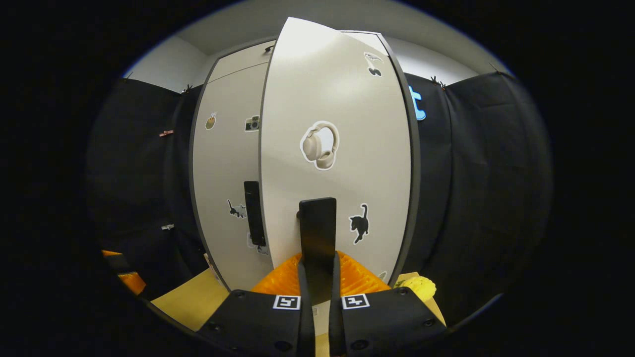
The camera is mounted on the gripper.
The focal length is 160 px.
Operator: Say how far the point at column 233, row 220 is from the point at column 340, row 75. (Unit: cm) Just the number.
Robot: 34.9
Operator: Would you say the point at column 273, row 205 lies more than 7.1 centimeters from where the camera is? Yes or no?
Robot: yes
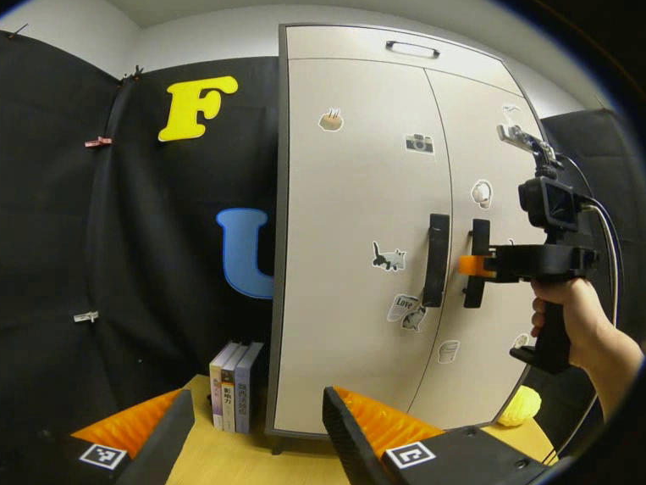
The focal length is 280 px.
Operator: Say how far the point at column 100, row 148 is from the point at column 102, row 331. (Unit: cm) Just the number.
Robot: 79.5
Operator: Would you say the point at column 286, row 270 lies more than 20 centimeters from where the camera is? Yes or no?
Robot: yes
